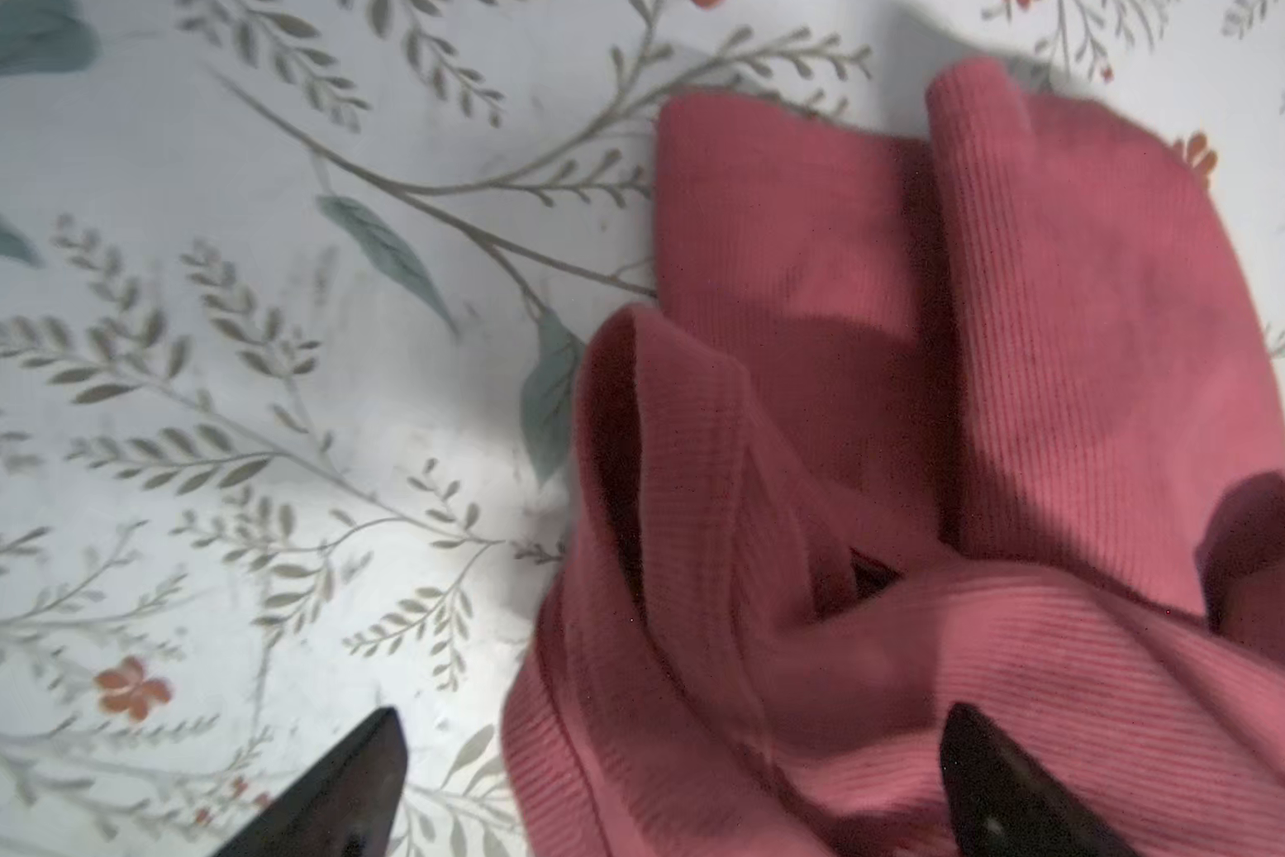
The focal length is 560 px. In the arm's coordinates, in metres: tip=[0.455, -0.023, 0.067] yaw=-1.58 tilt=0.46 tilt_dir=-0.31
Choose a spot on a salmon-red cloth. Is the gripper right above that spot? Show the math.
Salmon-red cloth: at (932, 442)
Where the gripper would land: (637, 622)
Offset right in the image ≈ 0.075 m
Offset up in the image ≈ 0.044 m
Image right, in the arm's axes = (cos(yaw), sin(yaw)) = (cos(-1.58), sin(-1.58)) = (-0.009, -1.000)
Image up, in the arm's axes = (-sin(yaw), cos(yaw)) = (1.000, -0.009)
Move = offset right × image right + offset up × image up = 0.075 × (-0.009, -1.000) + 0.044 × (1.000, -0.009) = (0.043, -0.075) m
New position = tip + move = (0.455, -0.023) + (0.043, -0.075) = (0.498, -0.098) m
Length of the move = √(0.043² + (-0.075)²) = 0.086 m
Lined up (within 0.02 m)? 0.086 ≥ 0.02, so no
